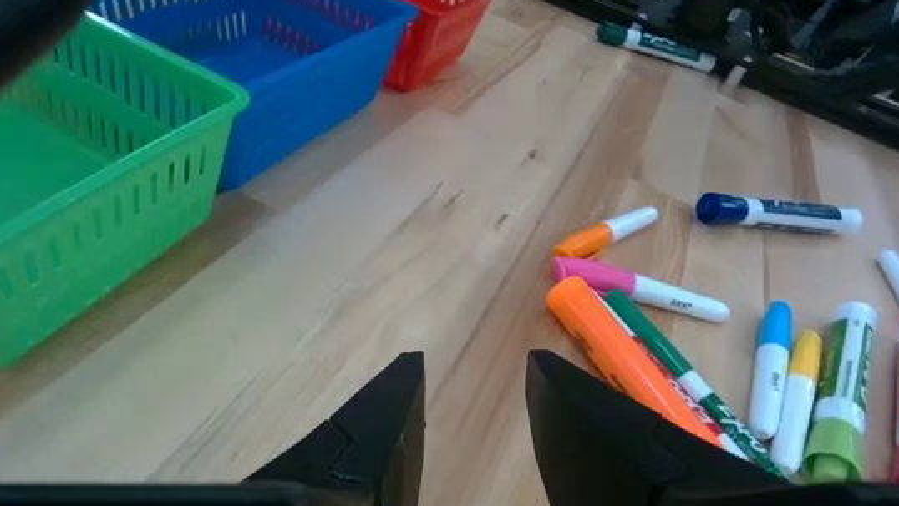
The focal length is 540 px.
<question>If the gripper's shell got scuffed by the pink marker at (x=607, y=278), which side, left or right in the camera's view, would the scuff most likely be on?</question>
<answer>Right</answer>
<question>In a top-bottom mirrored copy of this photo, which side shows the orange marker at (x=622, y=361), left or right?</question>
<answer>Right</answer>
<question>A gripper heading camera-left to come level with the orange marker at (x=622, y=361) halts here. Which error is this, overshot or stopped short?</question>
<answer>Overshot</answer>
